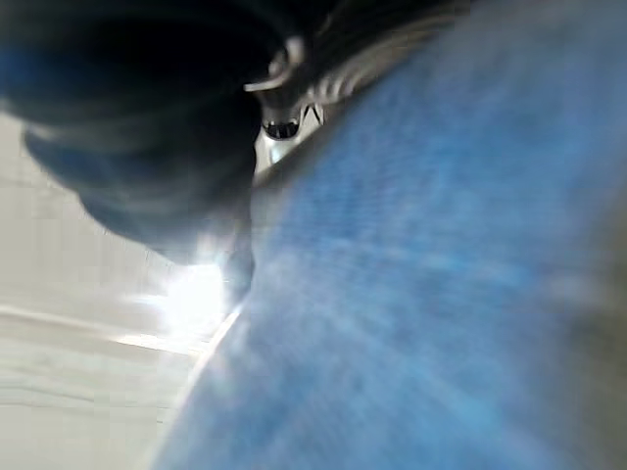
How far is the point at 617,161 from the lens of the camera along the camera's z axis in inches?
1.64

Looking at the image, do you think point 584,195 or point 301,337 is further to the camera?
point 301,337

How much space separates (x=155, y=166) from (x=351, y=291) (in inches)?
2.15

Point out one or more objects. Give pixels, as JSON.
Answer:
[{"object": "cloth", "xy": [421, 274]}]

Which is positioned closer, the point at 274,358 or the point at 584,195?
the point at 584,195

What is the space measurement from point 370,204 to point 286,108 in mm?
44

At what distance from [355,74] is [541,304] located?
0.072 meters

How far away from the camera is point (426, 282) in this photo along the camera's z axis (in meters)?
0.056

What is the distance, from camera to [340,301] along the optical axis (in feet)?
0.217

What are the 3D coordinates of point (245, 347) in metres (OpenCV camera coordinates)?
(-0.012, 0.023, 0.072)

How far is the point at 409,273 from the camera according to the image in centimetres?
5.9

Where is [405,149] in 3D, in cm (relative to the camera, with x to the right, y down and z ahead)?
(2.3, -2.2, 6.8)

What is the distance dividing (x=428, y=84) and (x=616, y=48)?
0.031 metres

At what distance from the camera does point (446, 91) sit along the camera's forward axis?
6.4 cm

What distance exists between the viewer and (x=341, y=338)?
0.201 ft

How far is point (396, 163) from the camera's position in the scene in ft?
0.227

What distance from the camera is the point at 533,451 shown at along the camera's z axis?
0.035 metres
